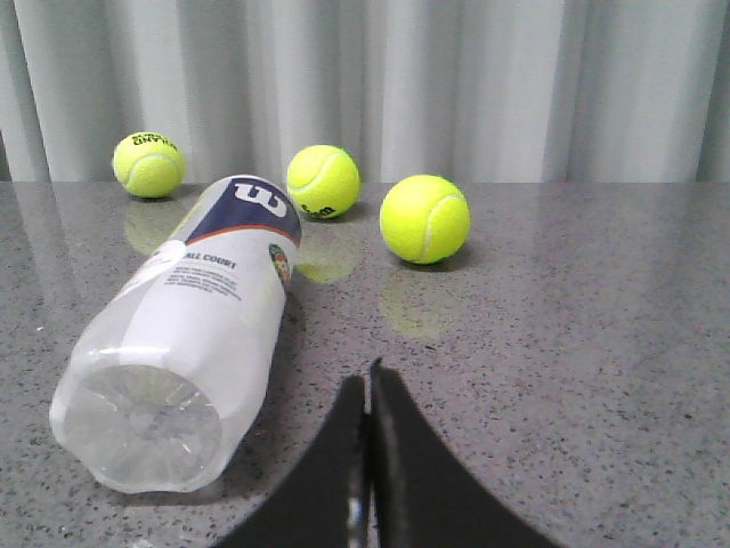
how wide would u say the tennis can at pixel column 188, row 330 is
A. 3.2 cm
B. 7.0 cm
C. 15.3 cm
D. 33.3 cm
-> B
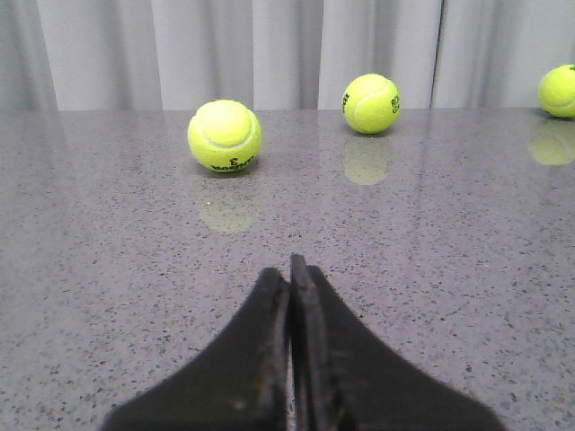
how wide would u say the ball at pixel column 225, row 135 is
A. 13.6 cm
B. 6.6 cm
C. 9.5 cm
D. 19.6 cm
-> B
